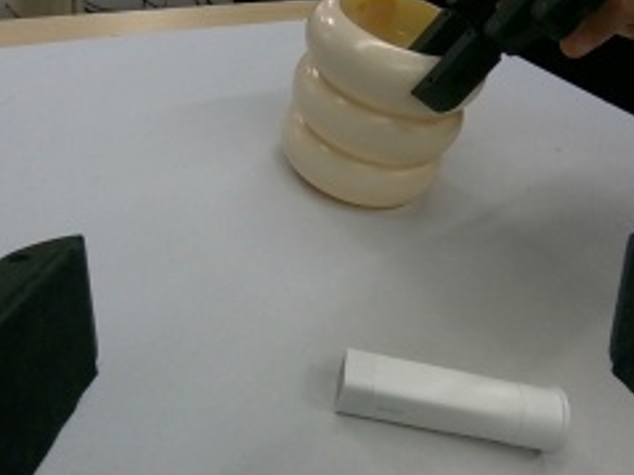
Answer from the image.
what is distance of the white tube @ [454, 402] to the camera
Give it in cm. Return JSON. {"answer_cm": 22.4}
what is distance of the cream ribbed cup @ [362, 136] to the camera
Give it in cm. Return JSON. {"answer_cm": 31.1}
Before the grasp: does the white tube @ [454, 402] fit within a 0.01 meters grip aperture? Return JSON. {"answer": false}
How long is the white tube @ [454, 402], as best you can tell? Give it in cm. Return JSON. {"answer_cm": 9.0}
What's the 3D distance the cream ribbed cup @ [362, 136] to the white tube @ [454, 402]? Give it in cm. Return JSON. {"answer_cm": 14.7}
